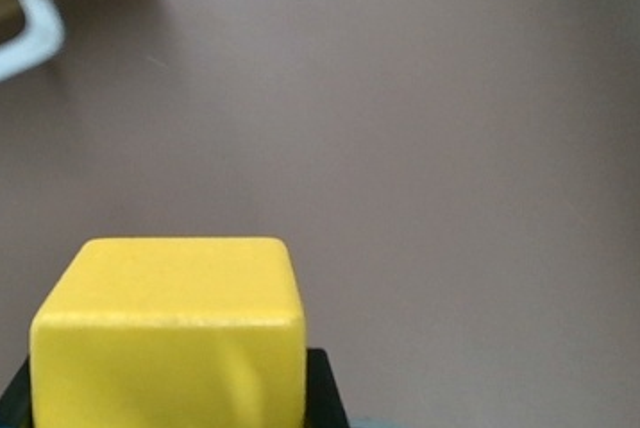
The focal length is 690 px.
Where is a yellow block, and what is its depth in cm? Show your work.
Pixel: (167, 341)
Opposite edges: (34, 399), (303, 399)
Size in the image = 303 - 34 = 269 px
Actual size ≈ 5.0 cm
Depth = focal length × actual size / size in the image = 690 × 5.0 / 269 = 12.8 cm
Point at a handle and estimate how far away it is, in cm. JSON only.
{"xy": [40, 40], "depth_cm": 37.4}
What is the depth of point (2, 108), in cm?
51.7
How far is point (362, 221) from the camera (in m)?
0.529
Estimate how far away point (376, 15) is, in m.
0.521
